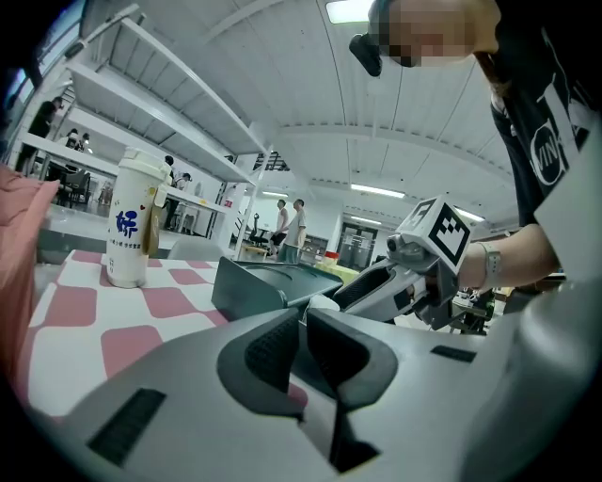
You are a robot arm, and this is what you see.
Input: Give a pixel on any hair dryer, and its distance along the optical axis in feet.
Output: Not in the image
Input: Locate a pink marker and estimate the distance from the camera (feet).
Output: No pink marker in view
Input: Which one's nearer, pixel <226, 160> or pixel <304, 142>?
Output: pixel <226, 160>
Input: Could you check which is nearer to the camera, pixel <322, 174> or the box @ <249, 288>?
Output: box @ <249, 288>
